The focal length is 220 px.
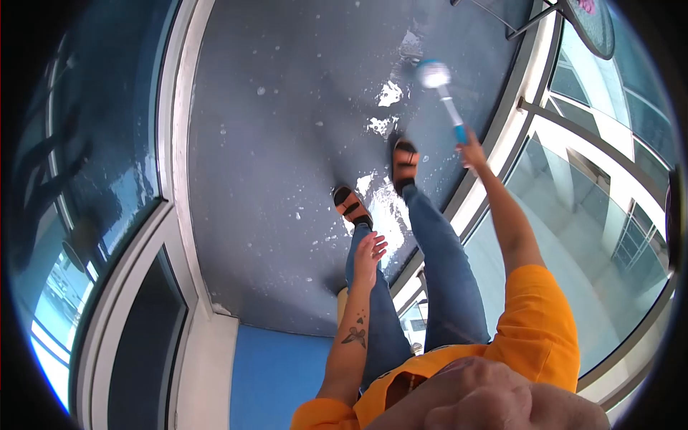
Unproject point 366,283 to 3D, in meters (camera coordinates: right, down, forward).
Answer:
(0.046, 0.140, 0.474)

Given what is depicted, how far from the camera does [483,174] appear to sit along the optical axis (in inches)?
16.57

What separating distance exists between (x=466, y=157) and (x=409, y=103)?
360 mm

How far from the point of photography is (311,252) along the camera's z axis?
1.077 meters

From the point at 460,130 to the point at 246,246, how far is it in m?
1.022

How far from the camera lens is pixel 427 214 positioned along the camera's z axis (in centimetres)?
57.3

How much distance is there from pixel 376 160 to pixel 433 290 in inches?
21.02

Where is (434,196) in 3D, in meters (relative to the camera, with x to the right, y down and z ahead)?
(0.398, -0.108, 0.929)

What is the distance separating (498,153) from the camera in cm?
68.1

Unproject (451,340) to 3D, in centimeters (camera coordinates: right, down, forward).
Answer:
(24.8, 28.2, 41.8)

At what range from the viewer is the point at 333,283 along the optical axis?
1.265 m

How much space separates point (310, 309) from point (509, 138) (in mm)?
1491

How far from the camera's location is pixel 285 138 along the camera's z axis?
0.725 m

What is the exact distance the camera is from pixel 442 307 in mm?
433

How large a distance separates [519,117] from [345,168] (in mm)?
765

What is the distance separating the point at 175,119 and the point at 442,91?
33.98 inches

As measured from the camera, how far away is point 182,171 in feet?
2.273

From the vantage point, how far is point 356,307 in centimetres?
43.9
